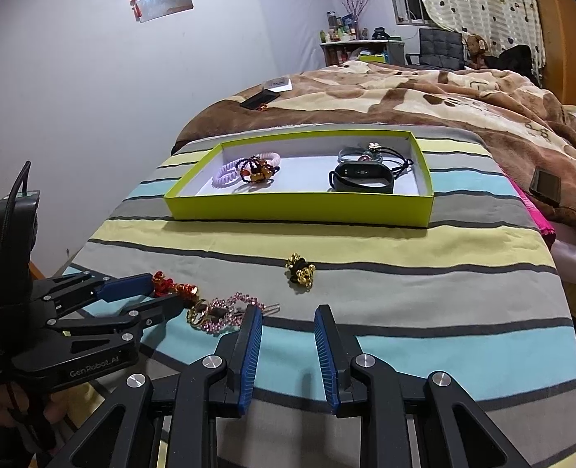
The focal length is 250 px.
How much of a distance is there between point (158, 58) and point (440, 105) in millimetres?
1538

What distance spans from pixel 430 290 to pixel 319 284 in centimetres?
8.1

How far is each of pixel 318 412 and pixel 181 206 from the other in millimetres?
244

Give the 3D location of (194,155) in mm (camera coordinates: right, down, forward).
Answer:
(-183, -156, 459)

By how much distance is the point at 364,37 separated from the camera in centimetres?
197.0

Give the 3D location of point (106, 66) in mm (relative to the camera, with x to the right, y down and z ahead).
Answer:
(-1025, -985, 930)

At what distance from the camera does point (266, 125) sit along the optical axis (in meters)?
0.690

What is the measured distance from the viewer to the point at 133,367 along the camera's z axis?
0.150 meters

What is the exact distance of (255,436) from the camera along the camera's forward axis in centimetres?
10.7

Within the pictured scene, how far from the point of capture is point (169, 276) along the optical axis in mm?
220

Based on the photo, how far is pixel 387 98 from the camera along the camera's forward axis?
731mm

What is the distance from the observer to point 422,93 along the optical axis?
0.692 m

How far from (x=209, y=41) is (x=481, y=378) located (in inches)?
78.52

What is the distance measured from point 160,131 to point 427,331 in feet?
5.539

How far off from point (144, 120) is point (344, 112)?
4.113ft

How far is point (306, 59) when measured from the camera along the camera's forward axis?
6.661 ft

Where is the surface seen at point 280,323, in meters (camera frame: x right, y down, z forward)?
(-0.005, 0.060, 0.164)

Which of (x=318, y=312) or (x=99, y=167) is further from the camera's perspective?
(x=99, y=167)

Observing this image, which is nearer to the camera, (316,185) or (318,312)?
(318,312)

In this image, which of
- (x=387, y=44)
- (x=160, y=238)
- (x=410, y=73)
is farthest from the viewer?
(x=387, y=44)

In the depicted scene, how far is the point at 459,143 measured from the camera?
1.007ft

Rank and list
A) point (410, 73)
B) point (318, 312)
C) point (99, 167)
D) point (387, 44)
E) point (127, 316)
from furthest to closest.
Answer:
1. point (387, 44)
2. point (99, 167)
3. point (410, 73)
4. point (127, 316)
5. point (318, 312)
